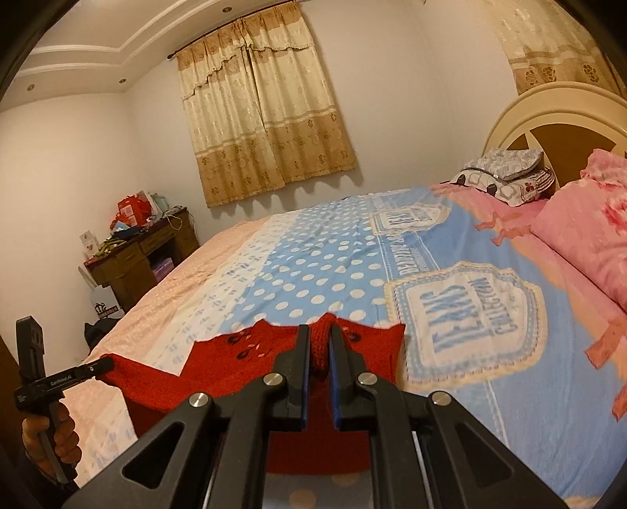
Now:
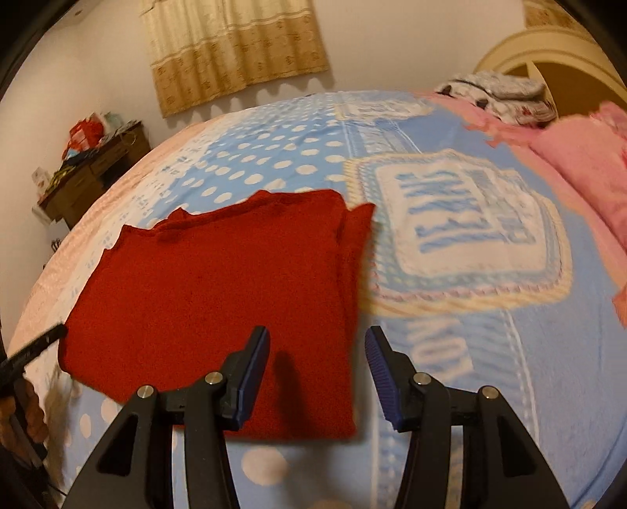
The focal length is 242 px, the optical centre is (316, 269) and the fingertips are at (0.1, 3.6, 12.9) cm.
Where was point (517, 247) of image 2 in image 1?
[501, 336]
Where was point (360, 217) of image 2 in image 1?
[397, 334]
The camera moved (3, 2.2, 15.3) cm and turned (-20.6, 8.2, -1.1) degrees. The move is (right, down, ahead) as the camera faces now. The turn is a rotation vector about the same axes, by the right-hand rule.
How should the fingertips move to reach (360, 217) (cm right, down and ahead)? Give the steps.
In image 1: (397, 334)
Lens distortion: too large to triangulate
Depth ≈ 22.0 cm
Right of the camera ≈ 4.2 cm
Down from the camera ≈ -4.9 cm
Offset = (right, down, depth) − fingertips = (4.2, -4.9, 22.0) − (0.1, 3.6, 12.9) = (4.1, -8.5, 9.1) cm
Between the fingers? no
